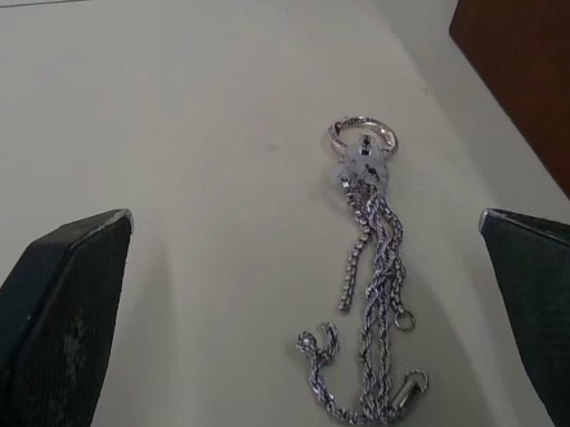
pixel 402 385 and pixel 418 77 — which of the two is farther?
pixel 418 77

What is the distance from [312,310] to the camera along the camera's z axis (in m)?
0.115

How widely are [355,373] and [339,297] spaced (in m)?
0.017

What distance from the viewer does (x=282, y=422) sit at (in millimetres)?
100

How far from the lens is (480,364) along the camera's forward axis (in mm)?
109

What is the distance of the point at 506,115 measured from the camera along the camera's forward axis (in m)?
0.162

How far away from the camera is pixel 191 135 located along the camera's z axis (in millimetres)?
148

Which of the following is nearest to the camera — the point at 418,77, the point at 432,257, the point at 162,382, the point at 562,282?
the point at 562,282

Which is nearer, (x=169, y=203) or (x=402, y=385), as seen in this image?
(x=402, y=385)

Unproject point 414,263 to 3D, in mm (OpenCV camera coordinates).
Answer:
(31, 12, 125)

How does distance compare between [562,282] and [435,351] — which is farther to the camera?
[435,351]

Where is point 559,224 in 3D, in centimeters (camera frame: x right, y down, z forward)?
(4.5, 0.2, 8.5)

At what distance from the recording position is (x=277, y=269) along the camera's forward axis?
121 millimetres

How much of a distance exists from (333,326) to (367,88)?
3.42 inches

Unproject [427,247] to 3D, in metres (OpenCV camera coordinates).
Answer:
(0.035, 0.008, 0.128)

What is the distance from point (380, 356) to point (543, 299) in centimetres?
3.8

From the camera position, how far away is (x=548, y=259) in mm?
80

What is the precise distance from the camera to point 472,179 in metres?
0.143

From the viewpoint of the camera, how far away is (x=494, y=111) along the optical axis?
0.163 metres

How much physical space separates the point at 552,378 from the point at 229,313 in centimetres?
6.3

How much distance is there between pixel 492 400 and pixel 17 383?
0.290 ft

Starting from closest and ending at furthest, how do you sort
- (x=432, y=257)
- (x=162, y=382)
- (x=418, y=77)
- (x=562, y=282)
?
(x=562, y=282) → (x=162, y=382) → (x=432, y=257) → (x=418, y=77)

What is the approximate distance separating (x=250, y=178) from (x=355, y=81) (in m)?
0.056
